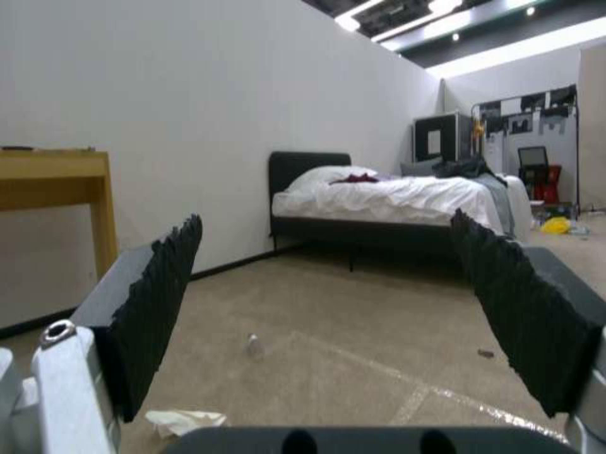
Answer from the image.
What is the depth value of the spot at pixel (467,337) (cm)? 146.1 cm
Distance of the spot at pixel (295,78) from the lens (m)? 3.455 m
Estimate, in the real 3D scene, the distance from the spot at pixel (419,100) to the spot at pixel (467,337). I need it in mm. 5152 mm
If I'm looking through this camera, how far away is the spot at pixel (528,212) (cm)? 276.3 cm
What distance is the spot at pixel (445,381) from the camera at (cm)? 117.1 cm
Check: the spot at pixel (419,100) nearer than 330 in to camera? yes
